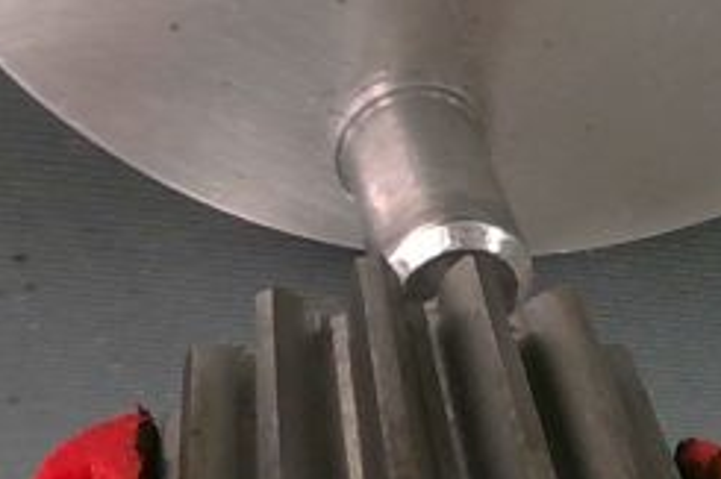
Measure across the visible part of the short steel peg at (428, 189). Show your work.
Actual size: about 1.3 cm
Endpoints: (361, 212), (492, 168)
Size in the image = sqrt((492 - 361)^2 + (212 - 168)^2) = 138 px
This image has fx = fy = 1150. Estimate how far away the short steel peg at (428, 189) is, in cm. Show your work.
Distance from the camera = focal length * actual size / size in the image = 1150 * 1.3 / 138 = 10.8 cm
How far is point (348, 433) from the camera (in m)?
0.080
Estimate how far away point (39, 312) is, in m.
0.146
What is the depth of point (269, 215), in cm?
12.9
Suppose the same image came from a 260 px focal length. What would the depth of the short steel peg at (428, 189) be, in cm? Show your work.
Distance from the camera = focal length * actual size / size in the image = 260 * 1.3 / 138 = 2.4 cm
